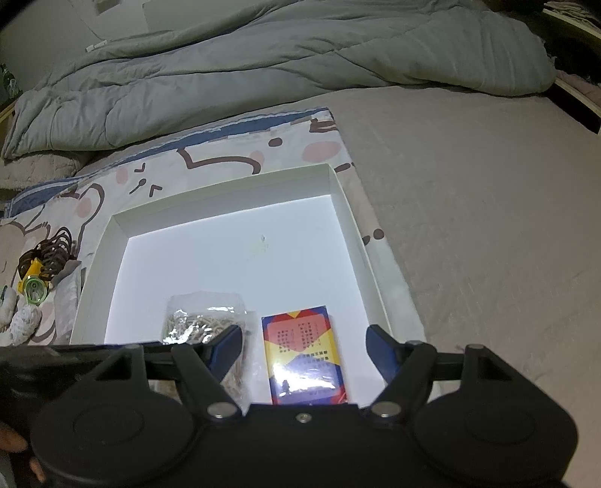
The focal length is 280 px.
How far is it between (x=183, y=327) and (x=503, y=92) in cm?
96.9

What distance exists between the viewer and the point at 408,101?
558mm

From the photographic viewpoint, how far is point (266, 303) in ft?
0.94

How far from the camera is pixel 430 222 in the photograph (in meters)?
0.34

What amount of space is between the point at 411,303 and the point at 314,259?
118 millimetres

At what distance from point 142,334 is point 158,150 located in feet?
1.29

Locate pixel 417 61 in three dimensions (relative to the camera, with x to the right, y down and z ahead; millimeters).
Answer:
(287, -514, 544)

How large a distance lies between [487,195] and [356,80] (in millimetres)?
452

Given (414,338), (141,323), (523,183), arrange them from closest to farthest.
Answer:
(414,338) → (141,323) → (523,183)

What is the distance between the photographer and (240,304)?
28.4cm

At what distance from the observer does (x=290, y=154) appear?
43.8 cm

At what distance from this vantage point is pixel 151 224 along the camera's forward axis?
362 mm

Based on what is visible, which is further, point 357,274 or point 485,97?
point 485,97

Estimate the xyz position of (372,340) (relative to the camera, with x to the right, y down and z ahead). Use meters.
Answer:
(0.029, 0.035, 0.118)

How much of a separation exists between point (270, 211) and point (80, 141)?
0.65 metres

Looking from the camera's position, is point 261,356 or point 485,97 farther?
point 485,97

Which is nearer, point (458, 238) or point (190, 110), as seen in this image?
point (458, 238)

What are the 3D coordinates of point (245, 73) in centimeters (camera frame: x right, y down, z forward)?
(-14.7, -45.2, 55.3)

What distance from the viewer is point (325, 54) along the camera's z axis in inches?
21.45

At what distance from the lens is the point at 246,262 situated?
32.0 centimetres

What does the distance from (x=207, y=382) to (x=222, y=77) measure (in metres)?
0.70

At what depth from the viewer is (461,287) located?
283mm

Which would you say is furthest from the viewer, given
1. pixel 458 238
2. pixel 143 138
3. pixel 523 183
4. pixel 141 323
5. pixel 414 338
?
pixel 143 138
